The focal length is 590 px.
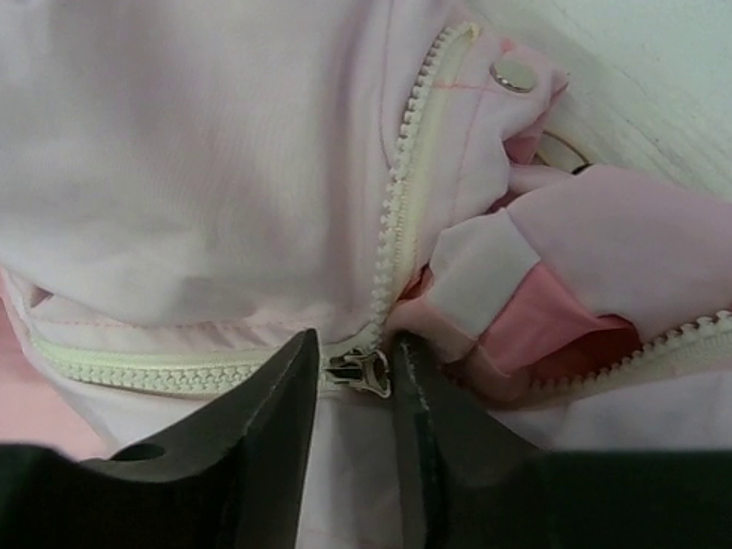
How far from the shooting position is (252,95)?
128mm

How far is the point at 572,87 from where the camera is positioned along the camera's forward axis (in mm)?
173

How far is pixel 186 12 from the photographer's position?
12.7 centimetres

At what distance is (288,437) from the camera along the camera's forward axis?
11.4 centimetres

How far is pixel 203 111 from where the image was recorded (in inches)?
5.11

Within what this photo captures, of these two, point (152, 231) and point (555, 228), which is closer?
point (555, 228)

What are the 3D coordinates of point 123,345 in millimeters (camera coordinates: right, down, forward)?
(-64, 19, 156)

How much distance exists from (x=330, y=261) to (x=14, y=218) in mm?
77

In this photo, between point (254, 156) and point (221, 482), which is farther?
point (254, 156)

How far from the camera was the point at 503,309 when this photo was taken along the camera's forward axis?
116mm

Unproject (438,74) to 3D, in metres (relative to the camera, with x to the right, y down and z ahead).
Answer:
(0.016, -0.044, 0.129)

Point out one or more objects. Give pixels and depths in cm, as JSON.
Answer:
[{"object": "snap stud", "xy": [510, 75], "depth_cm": 13.0}, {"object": "metal zipper slider", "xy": [359, 372], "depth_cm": 14.4}]

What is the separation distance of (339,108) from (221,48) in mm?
28

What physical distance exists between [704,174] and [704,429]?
0.277 feet

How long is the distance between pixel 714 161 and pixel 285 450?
0.446 ft

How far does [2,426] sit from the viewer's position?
0.223 m

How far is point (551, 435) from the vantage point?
0.119m

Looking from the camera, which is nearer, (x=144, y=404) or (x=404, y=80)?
(x=404, y=80)
